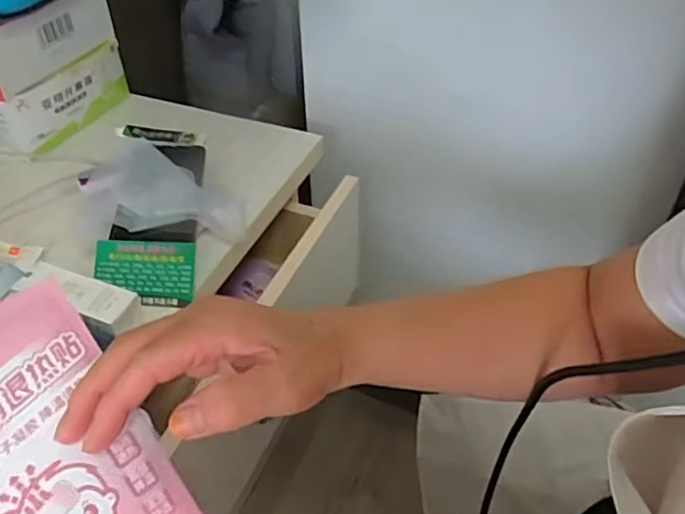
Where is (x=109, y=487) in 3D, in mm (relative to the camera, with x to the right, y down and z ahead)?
(-108, 106, 273)

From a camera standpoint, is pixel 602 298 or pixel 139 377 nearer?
pixel 139 377

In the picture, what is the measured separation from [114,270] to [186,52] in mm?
475

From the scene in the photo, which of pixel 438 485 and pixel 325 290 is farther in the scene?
pixel 325 290

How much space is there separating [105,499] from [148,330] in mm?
77

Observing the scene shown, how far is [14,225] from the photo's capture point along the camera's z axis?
1.771ft

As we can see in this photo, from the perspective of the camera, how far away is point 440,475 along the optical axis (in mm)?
617

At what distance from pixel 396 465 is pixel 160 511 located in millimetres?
710

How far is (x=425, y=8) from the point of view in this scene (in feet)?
1.67

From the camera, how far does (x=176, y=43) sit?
91.4cm

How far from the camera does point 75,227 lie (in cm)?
52.4

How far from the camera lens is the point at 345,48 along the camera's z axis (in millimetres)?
571

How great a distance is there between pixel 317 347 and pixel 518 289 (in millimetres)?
156

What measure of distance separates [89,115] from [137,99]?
0.203 ft

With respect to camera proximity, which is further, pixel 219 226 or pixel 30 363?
pixel 219 226

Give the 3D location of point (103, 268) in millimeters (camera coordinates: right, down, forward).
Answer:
(-204, 10, 482)

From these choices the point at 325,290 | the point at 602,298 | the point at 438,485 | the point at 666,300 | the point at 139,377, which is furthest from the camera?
the point at 325,290

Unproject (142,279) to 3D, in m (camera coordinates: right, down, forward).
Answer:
(-0.168, 0.018, 0.478)

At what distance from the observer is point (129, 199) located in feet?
1.70

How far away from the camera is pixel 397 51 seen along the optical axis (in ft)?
1.92

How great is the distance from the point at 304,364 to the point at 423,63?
425 millimetres

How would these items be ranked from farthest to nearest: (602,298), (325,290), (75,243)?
1. (325,290)
2. (75,243)
3. (602,298)

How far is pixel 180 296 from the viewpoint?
0.47 metres
